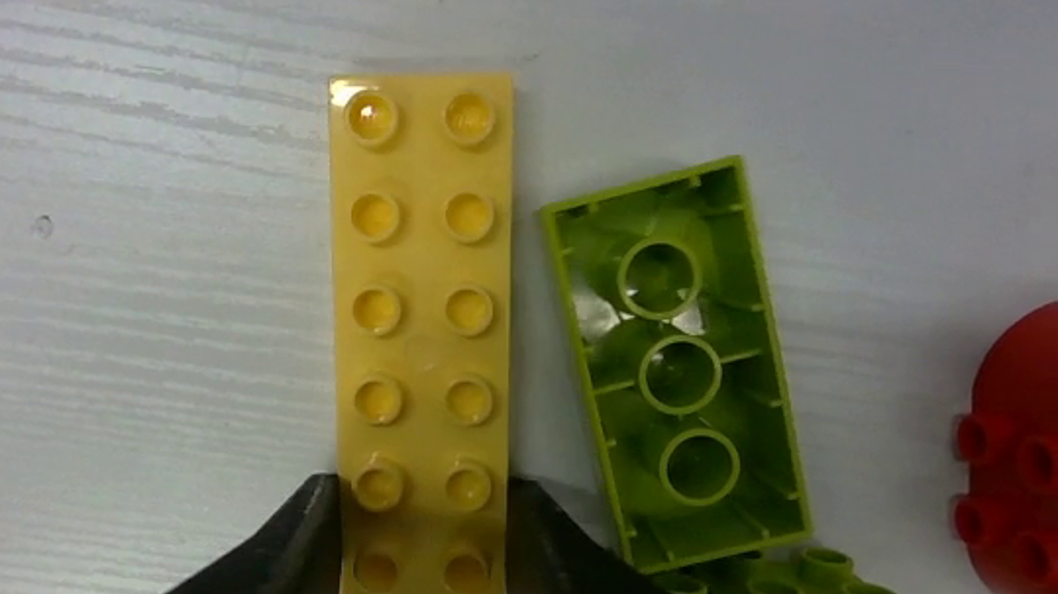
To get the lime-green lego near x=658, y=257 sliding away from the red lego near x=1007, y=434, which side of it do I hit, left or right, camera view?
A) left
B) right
B

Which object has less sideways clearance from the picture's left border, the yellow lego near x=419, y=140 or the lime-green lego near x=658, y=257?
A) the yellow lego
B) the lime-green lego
A

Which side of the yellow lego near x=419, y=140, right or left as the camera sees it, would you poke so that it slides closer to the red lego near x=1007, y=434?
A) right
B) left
B

